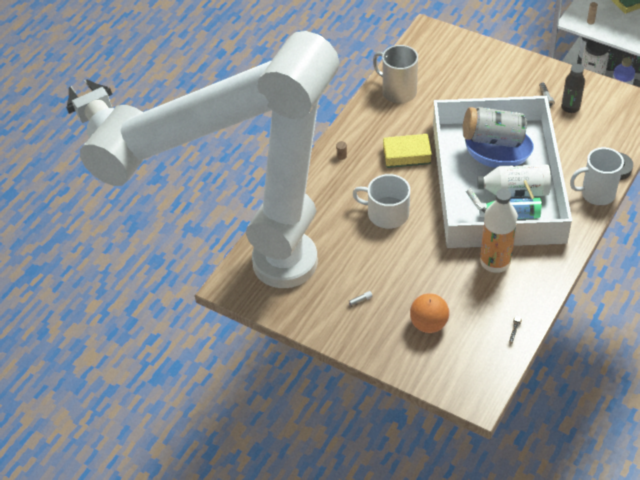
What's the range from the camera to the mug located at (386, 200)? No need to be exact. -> Estimated at 9ft.
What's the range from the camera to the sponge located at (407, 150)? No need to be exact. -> Estimated at 9ft.
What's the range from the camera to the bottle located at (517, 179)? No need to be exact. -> Estimated at 9ft.
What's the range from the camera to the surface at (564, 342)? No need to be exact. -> Estimated at 11ft.
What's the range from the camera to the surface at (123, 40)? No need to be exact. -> Estimated at 14ft.
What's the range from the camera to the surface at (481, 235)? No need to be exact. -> Estimated at 8ft.
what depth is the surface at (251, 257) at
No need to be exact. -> It's roughly 8ft from the lens.
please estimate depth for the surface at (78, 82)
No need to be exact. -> The camera is 14ft from the surface at (78, 82).
